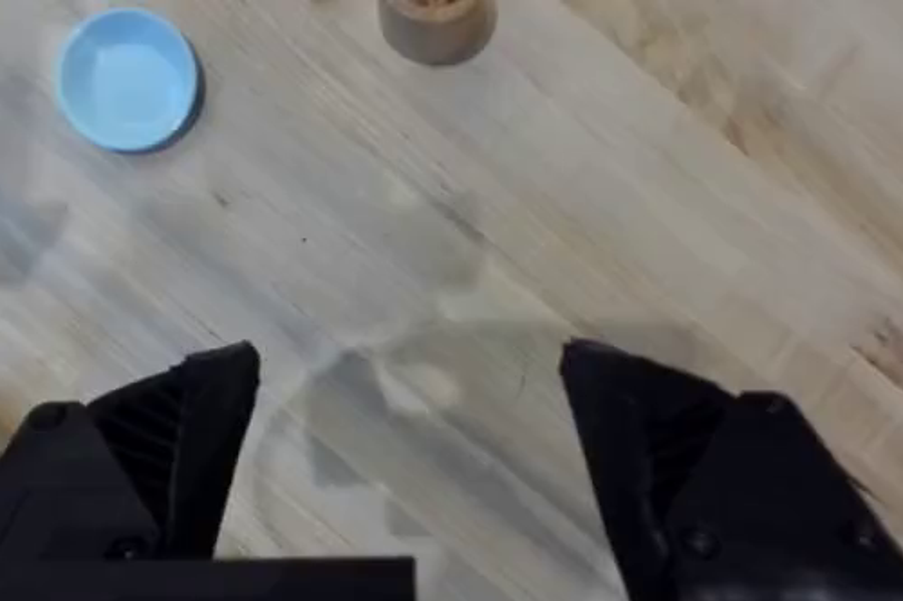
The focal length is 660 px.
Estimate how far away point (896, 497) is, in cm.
37.9
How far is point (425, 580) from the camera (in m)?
0.39
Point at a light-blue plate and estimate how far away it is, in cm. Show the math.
Pixel: (127, 65)
Endpoints: (56, 80), (199, 80)
Size in pixels = 199 - 56 = 143 px
Actual size ~ 8.0 cm
Depth = focal length * actual size / size in pixels = 660 * 8.0 / 143 = 36.9 cm
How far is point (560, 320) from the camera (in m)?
0.38
